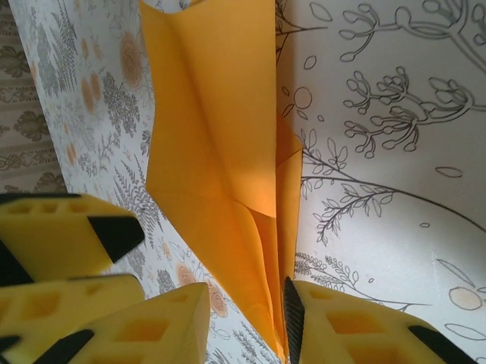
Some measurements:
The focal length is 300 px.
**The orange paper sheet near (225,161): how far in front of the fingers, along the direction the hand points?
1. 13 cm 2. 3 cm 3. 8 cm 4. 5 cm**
3

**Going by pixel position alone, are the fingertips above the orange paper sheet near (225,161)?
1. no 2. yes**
1

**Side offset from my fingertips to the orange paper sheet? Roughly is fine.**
left 1 cm

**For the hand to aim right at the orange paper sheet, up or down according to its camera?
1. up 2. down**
1

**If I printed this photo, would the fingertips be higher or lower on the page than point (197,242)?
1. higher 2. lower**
2

